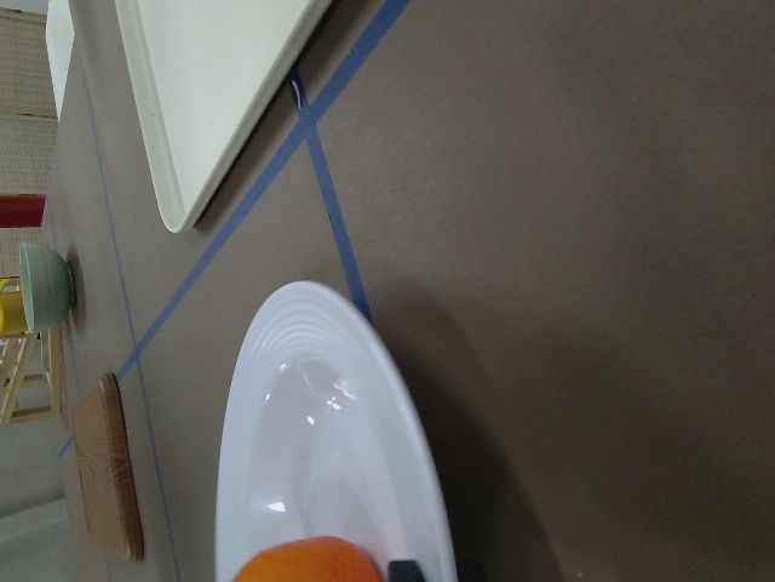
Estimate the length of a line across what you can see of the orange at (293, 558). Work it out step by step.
Actual span ≈ 4.0 cm
Edges: (253, 558), (368, 558)
Span in the image = 368 - 253 = 115 px
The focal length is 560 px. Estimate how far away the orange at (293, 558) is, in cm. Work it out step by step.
Distance from the camera = focal length × actual span / span in the image = 560 × 4.0 / 115 = 19.5 cm
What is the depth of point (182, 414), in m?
0.463
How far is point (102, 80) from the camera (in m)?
0.567
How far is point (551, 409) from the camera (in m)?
0.168
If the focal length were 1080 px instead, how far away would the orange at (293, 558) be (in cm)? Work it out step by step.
Distance from the camera = focal length × actual span / span in the image = 1080 × 4.0 / 115 = 37.6 cm
